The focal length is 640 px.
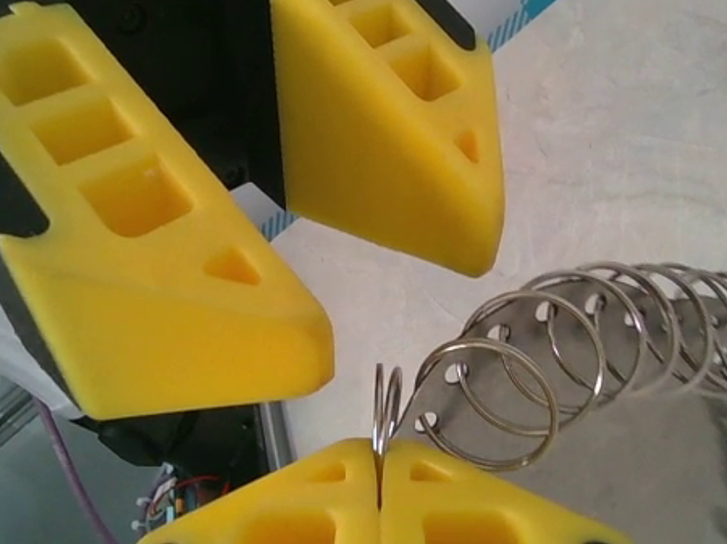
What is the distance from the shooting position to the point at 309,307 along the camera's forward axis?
76 mm

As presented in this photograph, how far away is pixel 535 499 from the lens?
0.07 m

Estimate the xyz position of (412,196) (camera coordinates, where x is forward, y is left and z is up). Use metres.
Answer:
(0.106, -0.008, 0.013)

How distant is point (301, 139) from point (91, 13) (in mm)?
45

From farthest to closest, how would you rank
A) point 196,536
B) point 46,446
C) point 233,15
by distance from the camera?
point 46,446, point 233,15, point 196,536

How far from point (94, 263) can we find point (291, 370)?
2.6 centimetres

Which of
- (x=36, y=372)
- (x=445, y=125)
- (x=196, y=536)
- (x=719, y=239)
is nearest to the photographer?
(x=196, y=536)

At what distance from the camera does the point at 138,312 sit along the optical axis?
7.4 cm

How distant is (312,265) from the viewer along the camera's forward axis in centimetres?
65.7

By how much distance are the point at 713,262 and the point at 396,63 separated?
351 millimetres

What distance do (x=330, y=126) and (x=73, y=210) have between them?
55mm

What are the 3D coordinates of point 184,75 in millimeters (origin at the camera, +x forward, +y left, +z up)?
(135, 39, 43)

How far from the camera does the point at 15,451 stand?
0.83 meters

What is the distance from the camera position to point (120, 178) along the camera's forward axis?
7.9 cm

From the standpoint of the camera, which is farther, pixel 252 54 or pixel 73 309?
pixel 252 54

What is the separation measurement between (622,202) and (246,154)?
1.217 feet

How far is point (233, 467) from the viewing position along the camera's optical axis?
525mm

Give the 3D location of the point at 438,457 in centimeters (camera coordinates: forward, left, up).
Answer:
(8.5, -1.0, -2.4)

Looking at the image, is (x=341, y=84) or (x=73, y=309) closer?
(x=73, y=309)

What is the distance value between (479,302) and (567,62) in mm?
266

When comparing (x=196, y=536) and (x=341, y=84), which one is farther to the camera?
(x=341, y=84)

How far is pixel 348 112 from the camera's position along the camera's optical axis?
110mm

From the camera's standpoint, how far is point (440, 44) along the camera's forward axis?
107 millimetres
